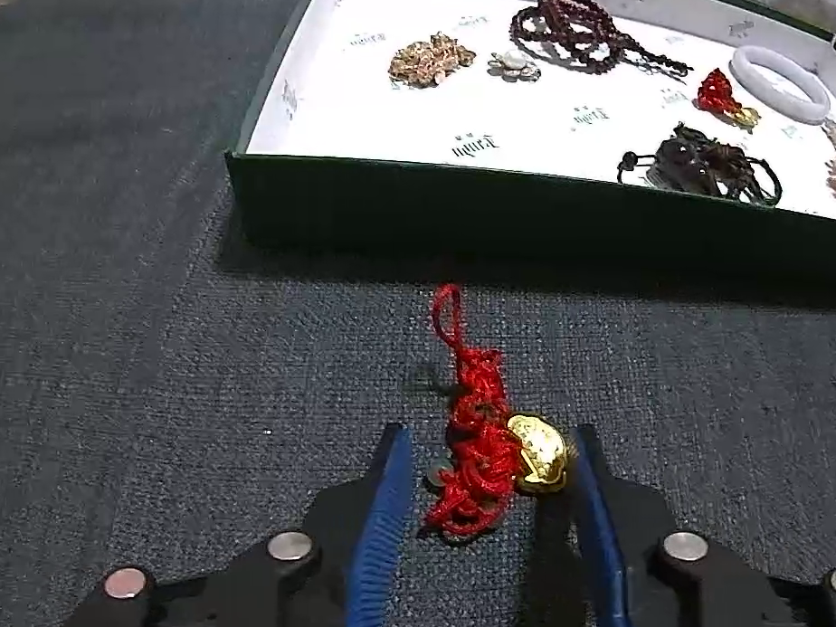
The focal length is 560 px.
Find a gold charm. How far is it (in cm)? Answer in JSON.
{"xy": [543, 448], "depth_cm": 12.8}
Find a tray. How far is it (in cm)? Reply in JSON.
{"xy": [402, 170], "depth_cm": 13.4}
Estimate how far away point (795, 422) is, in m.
0.152
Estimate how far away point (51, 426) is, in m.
0.109
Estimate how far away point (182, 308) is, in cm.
13.8
